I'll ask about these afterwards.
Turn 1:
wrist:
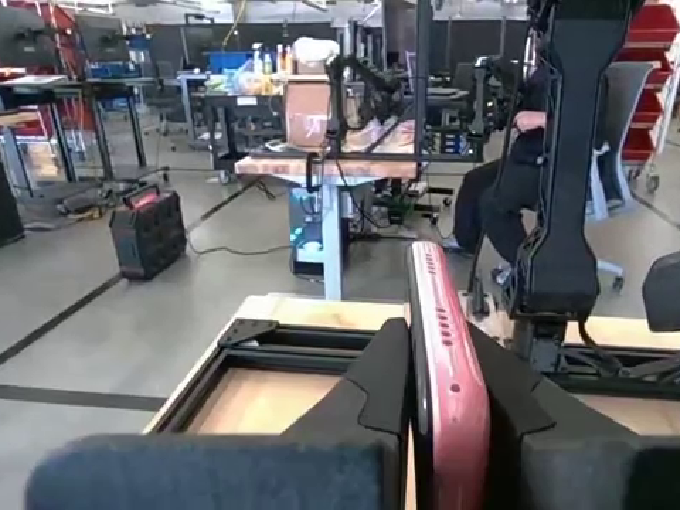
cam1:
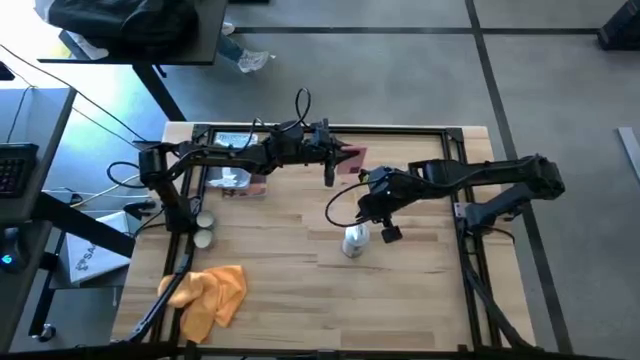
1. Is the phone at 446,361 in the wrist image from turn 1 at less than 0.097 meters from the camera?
Yes.
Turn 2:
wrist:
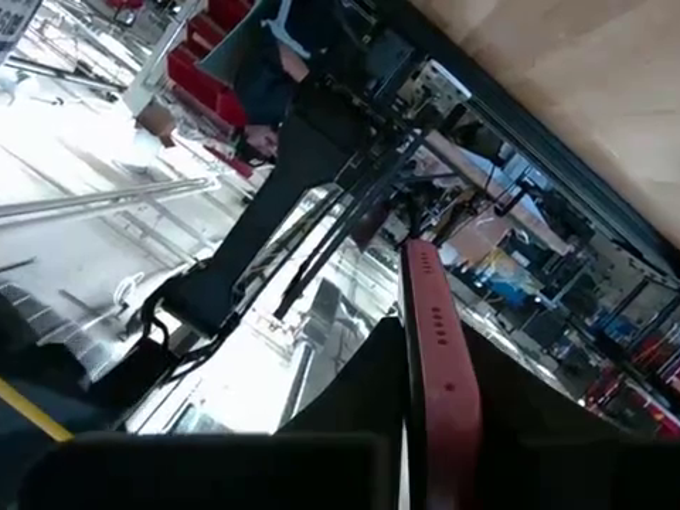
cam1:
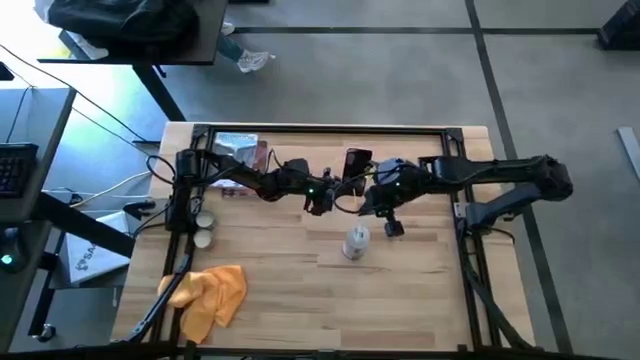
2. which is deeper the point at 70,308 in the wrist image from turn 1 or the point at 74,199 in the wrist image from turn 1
The point at 74,199 in the wrist image from turn 1.
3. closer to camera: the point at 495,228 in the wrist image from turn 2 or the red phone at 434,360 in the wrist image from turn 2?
The red phone at 434,360 in the wrist image from turn 2.
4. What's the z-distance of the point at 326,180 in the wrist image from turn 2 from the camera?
~0.44 meters.
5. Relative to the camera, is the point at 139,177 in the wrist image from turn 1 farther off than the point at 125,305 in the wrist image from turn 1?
Yes.
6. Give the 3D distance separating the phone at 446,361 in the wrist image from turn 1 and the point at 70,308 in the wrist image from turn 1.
~2.68 meters.
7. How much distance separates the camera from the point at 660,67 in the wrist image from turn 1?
~3.60 meters.
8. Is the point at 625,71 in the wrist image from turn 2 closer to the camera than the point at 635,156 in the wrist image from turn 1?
Yes.
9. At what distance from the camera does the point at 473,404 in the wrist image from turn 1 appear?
~0.06 meters.
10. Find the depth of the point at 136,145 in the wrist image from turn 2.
~4.83 meters.
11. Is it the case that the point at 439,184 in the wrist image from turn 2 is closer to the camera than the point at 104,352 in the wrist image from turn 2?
Yes.
